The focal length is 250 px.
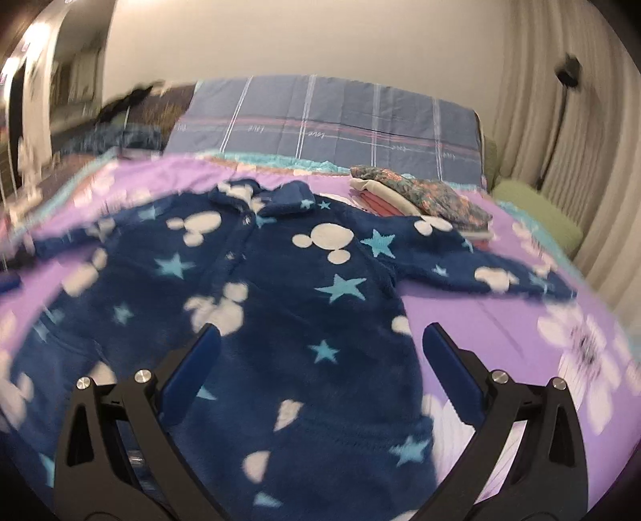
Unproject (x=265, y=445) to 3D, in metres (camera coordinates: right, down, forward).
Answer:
(-0.038, 0.129, 0.127)

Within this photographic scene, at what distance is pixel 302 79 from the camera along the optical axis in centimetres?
93.8

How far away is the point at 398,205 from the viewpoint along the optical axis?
0.44 m

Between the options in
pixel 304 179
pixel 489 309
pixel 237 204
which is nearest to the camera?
pixel 489 309

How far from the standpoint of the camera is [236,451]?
0.12m

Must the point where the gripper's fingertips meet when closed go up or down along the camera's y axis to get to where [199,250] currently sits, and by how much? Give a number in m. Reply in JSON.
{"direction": "up", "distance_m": 0.042}

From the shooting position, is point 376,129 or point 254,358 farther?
point 376,129

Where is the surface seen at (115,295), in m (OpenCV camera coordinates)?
(-0.228, 0.046, 0.199)

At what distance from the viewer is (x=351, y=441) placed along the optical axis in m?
0.13

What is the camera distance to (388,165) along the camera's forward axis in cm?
97.1

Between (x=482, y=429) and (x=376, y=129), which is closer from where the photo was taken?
(x=482, y=429)

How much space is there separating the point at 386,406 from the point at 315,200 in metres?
0.33

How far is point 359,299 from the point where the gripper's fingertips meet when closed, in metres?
0.13

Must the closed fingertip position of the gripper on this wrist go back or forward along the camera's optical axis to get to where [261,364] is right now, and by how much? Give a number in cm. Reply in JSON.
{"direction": "forward", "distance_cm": 4.9}

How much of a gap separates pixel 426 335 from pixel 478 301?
218mm

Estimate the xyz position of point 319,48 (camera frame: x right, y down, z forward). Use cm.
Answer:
(-1.0, -105.2, 92.9)

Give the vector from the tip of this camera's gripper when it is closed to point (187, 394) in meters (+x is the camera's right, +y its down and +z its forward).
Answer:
(-0.051, 0.016, -0.058)

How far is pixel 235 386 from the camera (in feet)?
0.52

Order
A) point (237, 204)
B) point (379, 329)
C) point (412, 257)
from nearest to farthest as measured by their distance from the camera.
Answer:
point (379, 329)
point (412, 257)
point (237, 204)

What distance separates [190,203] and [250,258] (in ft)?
0.62

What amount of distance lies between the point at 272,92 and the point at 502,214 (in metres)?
1.05

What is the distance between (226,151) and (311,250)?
0.77 metres

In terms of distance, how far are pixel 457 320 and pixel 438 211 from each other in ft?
0.63

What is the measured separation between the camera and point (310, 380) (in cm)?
17.0

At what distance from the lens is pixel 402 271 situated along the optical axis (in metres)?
0.29

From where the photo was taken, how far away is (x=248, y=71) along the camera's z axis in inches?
38.27

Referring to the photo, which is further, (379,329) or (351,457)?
(379,329)
